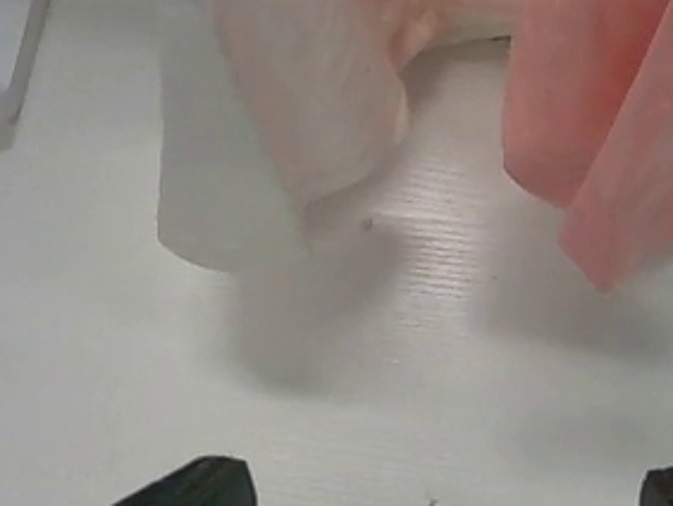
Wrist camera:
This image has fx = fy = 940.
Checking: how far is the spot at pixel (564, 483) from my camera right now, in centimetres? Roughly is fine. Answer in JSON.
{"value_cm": 47}

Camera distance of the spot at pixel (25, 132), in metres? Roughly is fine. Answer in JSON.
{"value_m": 0.55}

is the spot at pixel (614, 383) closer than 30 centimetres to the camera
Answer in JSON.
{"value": false}

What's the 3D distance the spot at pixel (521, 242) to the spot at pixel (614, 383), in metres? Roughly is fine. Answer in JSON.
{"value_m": 0.09}

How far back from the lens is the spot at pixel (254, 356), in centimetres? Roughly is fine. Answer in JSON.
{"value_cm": 50}

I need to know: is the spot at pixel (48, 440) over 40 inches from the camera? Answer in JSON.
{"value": false}

